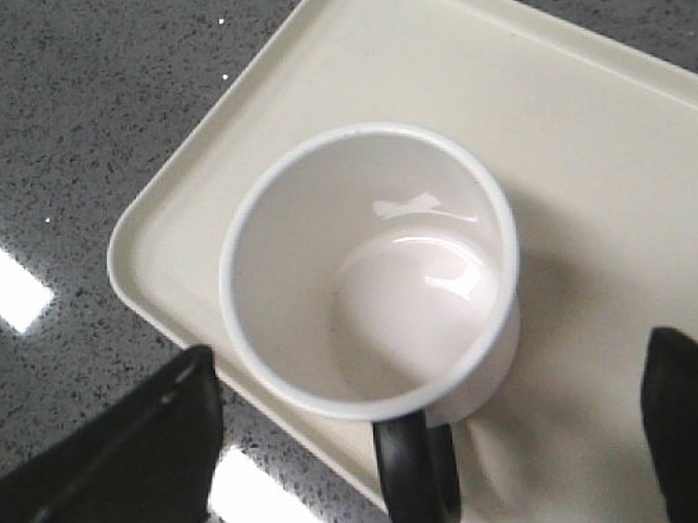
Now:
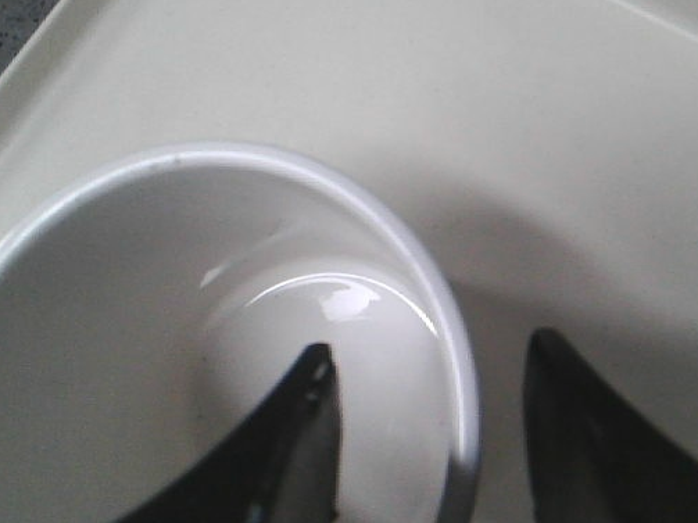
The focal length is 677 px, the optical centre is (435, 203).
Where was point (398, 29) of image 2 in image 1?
[461, 88]
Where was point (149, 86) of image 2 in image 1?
[296, 126]
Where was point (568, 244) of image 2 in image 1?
[574, 218]
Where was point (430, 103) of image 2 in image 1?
[482, 133]
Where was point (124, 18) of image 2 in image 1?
[279, 85]
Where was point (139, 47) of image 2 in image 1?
[289, 103]
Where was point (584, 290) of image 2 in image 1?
[585, 246]
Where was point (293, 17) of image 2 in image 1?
[391, 82]
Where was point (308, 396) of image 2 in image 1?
on the gripper
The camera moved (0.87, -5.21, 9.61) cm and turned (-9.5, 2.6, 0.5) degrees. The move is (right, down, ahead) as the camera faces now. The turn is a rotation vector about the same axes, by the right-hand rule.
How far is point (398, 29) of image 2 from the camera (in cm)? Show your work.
In image 1: (461, 88)
Lens distortion: small
Corrected for the turn = (461, 88) rotated by (9.5, -2.6, -0.5) degrees = (429, -32)
Parallax in y = -32 - 29 = -61 px
Pixels from centre = -32 - 203 = -235 px
Depth = (focal length · move down - pixels from centre · move ahead) / parallax = (677 · (-5.21) - (-235) · 9.61) / (-61) = (-3527.17 - (-2258.35)) / (-61) = -1268.82 / (-61) = 20.8 cm
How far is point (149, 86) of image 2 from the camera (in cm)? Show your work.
In image 1: (296, 126)
Lens distortion: small
Corrected for the turn = (296, 126) rotated by (9.5, -2.6, -0.5) degrees = (257, 9)
Parallax in x = 257 - 149 = 108 px
Pixels from centre = 257 - 435 = -178 px
Depth = (focal length · move right - pixels from centre · move ahead) / parallax = (677 · 0.87 - (-178) · 9.61) / 108 = (588.99 - (-1710.58)) / 108 = 2299.57 / 108 = 21.3 cm
